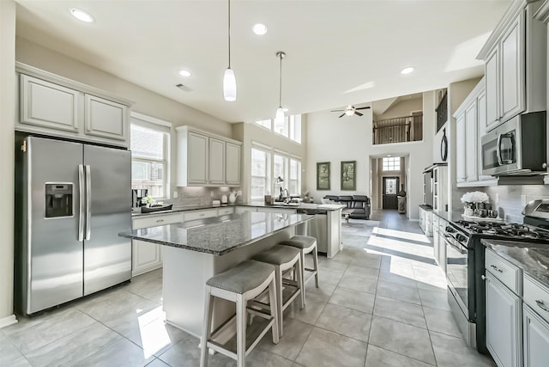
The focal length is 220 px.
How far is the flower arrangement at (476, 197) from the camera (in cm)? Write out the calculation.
Endpoints: (460, 197), (489, 197)
Actual size ~ 35.8 cm
Size in pixels = 489 - 460 = 29 px
Depth = focal length * actual size / size in pixels = 220 * 35.8 / 29 = 271.6 cm
